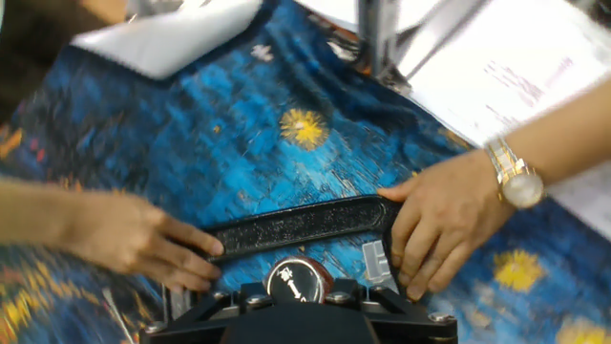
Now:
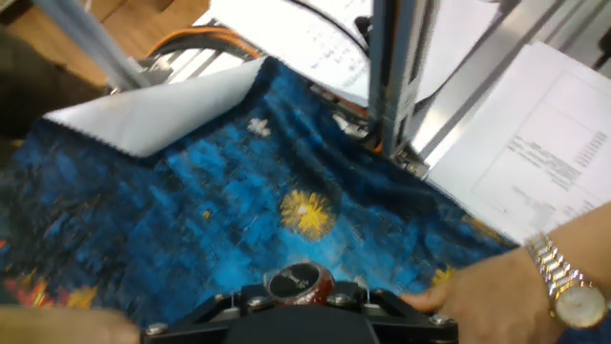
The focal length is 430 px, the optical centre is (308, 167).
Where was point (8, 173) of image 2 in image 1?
[42, 93]
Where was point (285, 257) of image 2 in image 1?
[285, 165]
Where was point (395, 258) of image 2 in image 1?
[378, 164]
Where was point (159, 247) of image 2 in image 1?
[177, 156]
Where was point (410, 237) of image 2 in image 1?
[391, 146]
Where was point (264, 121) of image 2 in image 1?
[267, 47]
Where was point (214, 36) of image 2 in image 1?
out of view
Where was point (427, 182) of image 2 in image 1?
[409, 101]
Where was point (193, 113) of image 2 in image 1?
[203, 39]
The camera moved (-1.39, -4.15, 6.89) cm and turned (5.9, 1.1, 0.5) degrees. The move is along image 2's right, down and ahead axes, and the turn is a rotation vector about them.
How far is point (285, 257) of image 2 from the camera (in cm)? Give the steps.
In image 1: (285, 165)
Lens distortion: small
With the camera's turn undone = (285, 165) rotated by (-5.9, -1.1, -0.5) degrees = (277, 210)
Disparity in y = 210 − 257 = -47 px
Pixels from centre = 210 − 167 = 43 px
Depth = (focal length × move down − pixels from centre × move ahead) ÷ disparity = (430 × (-4.15) − 43 × 6.89) ÷ (-47) = (-1784.5 − 296.27) ÷ (-47) = -2080.77 ÷ (-47) = 44.3 cm
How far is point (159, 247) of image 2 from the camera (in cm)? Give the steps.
In image 1: (177, 156)
Lens distortion: small
With the camera's turn undone = (177, 156) rotated by (-5.9, -1.1, -0.5) degrees = (168, 202)
Disparity in y = 202 − 247 = -45 px
Pixels from centre = 202 − 167 = 35 px
Depth = (focal length × move down − pixels from centre × move ahead) ÷ disparity = (430 × (-4.15) − 35 × 6.89) ÷ (-45) = (-1784.5 − 241.15) ÷ (-45) = -2025.65 ÷ (-45) = 45.0 cm
